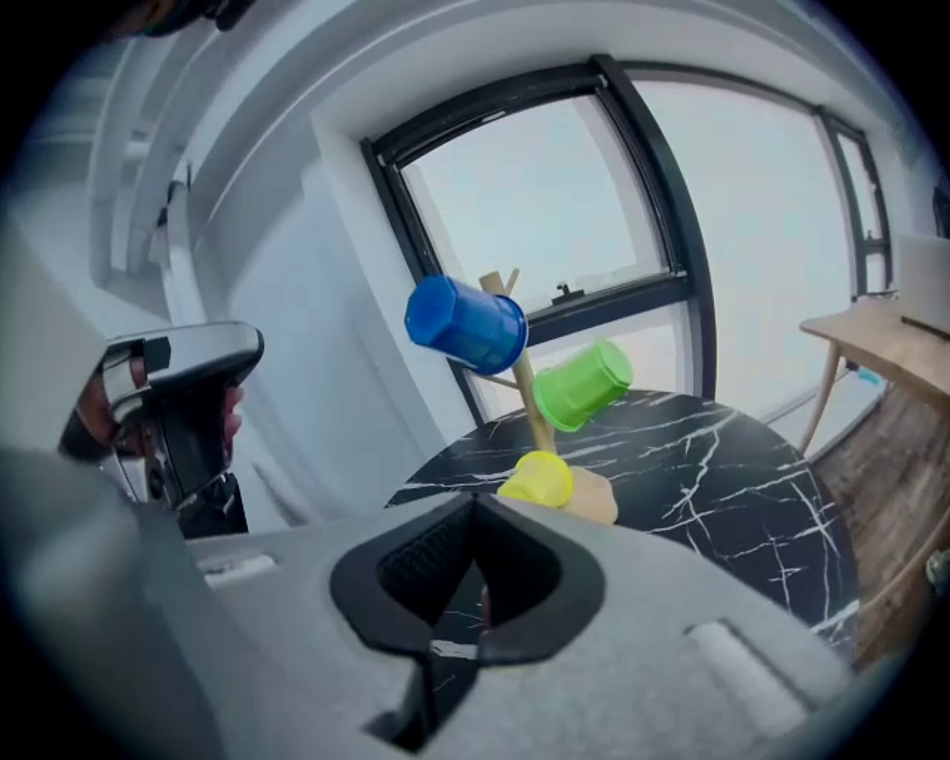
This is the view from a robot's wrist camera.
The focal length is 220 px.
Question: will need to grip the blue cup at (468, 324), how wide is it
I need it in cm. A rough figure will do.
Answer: 5 cm.

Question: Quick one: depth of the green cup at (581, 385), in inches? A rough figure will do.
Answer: 7 in.

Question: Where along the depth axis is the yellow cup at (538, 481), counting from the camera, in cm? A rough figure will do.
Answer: 20 cm.

